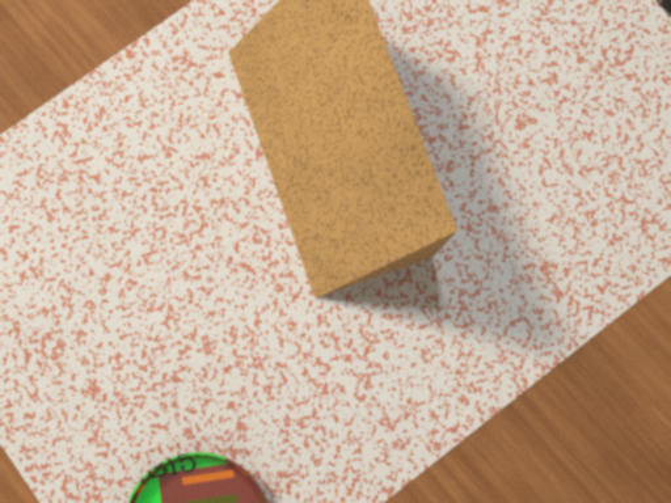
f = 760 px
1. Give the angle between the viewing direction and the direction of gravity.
Approximately 8 degrees
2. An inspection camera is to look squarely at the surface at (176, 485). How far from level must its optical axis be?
Approximately 90 degrees
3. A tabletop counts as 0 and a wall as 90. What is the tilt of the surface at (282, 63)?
Approximately 50 degrees
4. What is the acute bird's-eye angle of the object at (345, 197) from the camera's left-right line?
Approximately 70 degrees
